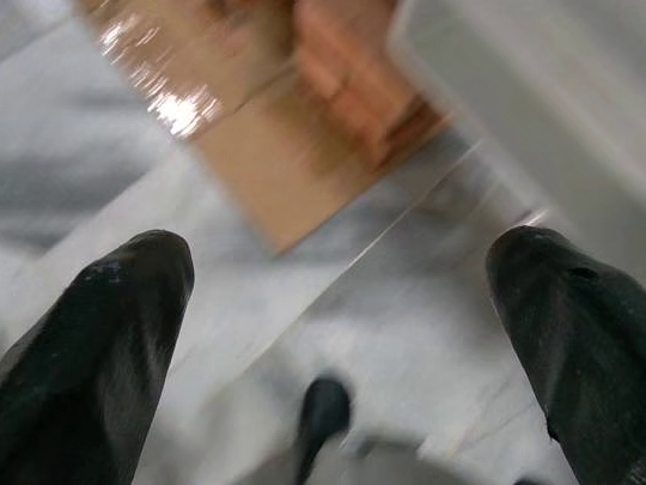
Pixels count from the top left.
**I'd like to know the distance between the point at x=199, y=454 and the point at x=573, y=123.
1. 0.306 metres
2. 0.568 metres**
2

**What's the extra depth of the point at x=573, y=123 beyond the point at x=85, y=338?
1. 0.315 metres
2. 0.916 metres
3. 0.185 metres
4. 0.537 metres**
1

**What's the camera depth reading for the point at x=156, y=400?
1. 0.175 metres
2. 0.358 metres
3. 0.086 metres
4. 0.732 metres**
3

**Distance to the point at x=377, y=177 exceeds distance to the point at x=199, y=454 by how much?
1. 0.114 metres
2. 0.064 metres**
1

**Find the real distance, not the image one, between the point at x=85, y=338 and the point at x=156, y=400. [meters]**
0.030 metres

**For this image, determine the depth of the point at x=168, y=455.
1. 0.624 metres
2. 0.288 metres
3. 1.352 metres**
1

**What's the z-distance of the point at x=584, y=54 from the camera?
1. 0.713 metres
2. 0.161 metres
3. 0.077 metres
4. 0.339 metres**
4

